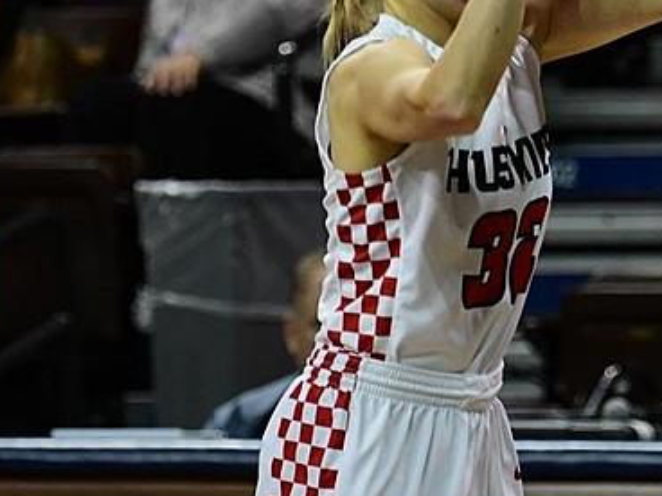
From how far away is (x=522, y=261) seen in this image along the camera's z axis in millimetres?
9568

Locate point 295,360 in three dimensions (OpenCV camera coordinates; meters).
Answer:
(-0.10, 0.31, 17.03)

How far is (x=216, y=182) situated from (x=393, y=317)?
8.82 m

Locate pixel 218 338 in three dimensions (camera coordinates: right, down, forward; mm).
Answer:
(-328, 265, 18004)

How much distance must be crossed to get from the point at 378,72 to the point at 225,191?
8693 millimetres

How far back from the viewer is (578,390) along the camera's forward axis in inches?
688

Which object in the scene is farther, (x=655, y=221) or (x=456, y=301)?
(x=655, y=221)

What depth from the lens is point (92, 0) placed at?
21.4 meters

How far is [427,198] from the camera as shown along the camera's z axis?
30.8ft

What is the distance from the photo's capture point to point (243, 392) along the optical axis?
59.1ft

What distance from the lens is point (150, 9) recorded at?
19.8m

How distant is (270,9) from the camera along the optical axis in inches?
740

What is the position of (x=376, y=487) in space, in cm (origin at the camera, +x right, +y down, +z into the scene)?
(7, 37, 941)

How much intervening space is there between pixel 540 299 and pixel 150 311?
117 inches

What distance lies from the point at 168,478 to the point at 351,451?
2.83m

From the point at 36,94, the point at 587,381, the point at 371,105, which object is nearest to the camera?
the point at 371,105

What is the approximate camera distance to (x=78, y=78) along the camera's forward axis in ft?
68.2

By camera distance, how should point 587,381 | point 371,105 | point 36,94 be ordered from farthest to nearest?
point 36,94 → point 587,381 → point 371,105

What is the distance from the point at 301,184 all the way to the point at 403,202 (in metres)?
8.73

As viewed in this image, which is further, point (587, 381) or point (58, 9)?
point (58, 9)

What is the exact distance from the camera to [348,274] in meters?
9.57

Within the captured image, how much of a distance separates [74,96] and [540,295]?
1.77m

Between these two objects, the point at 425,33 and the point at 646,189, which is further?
the point at 646,189
